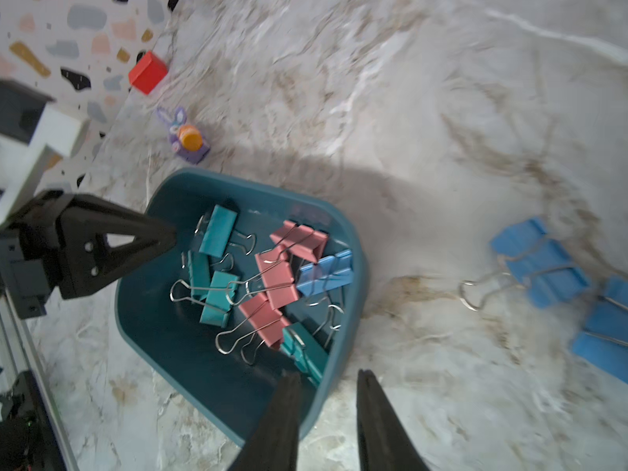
Of the purple-and-orange toy at pixel (187, 139) and the dark teal storage box at pixel (185, 359), the one farther from the camera is the purple-and-orange toy.
Out of the red block at pixel (146, 73) and the surface at (611, 323), the one further from the camera is the red block at pixel (146, 73).
The distance between the lens and the surface at (127, 335) is 25.6 centimeters.
Out of the surface at (406, 116) and the surface at (455, 294), the one further from the camera is the surface at (406, 116).
By my estimate, the surface at (126, 177) is 45.4 centimeters from the camera.
The estimated depth of the surface at (179, 72) from the camera is 45.4 centimeters.
